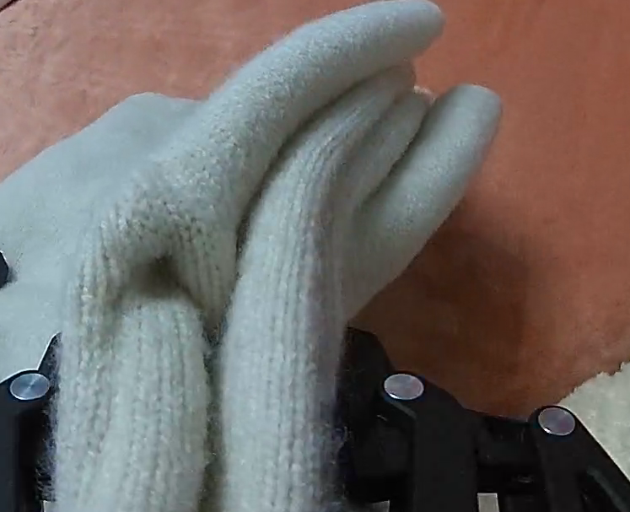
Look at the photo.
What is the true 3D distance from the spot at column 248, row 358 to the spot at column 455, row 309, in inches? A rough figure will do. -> 8 in
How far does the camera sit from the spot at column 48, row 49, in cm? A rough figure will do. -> 67 cm
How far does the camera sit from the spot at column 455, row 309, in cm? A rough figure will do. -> 26 cm
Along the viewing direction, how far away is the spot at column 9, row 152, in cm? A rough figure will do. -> 55 cm
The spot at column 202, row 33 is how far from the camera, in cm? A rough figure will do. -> 49 cm
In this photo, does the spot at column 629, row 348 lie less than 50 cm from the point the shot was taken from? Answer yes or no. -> yes
